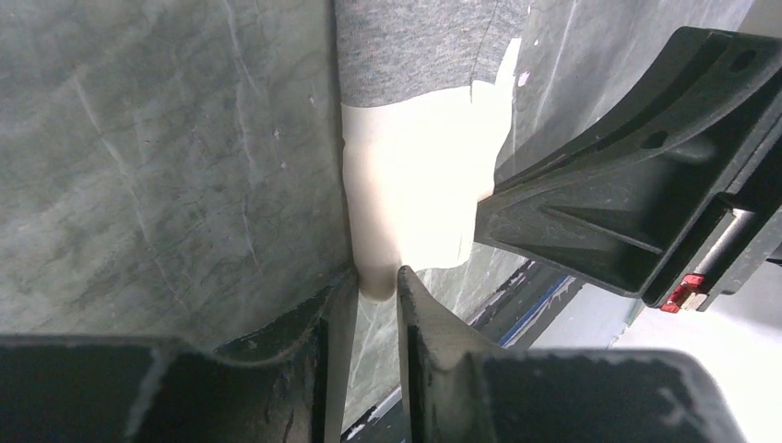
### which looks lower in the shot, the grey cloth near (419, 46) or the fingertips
In the shot, the fingertips appear lower than the grey cloth near (419, 46).

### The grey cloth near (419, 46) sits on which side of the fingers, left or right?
That's right.

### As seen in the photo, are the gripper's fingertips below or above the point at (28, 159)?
In the photo, the gripper's fingertips are below the point at (28, 159).

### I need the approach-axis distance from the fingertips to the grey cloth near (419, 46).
About 1.1 in along the axis.

